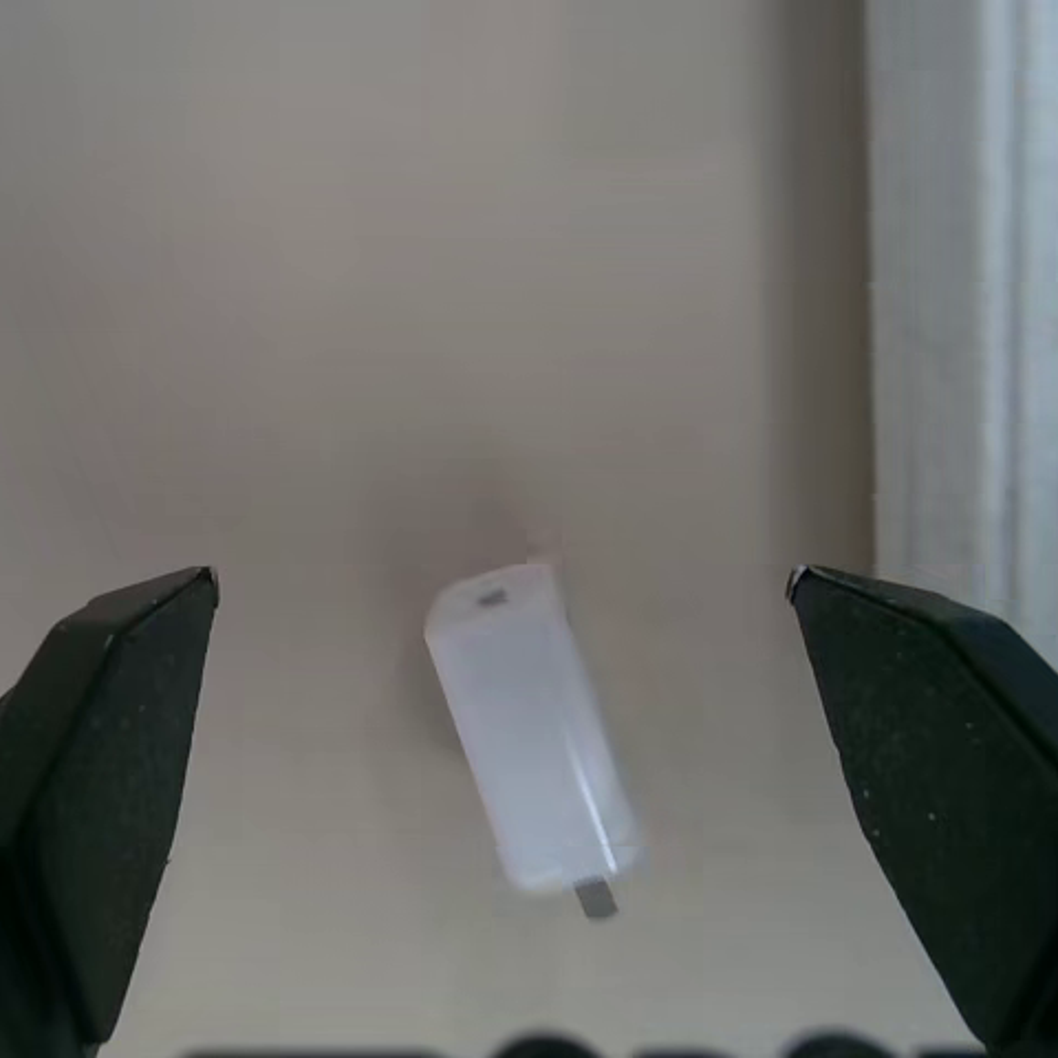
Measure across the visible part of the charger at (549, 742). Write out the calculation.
Physical size ≈ 2.2 cm
Endpoints: (470, 768), (603, 725)
Size in the image = √((603 - 470)² + (768 - 725)²) = 140 px
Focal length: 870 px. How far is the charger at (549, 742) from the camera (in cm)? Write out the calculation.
Distance = focal length × physical size / size in the image = 870 × 2.2 / 140 = 13.7 cm
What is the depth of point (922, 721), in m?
0.077
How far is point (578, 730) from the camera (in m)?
0.134
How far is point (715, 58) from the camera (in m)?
0.144
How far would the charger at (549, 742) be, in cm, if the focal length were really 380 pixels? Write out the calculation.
Distance = focal length × physical size / size in the image = 380 × 2.2 / 140 = 6.0 cm
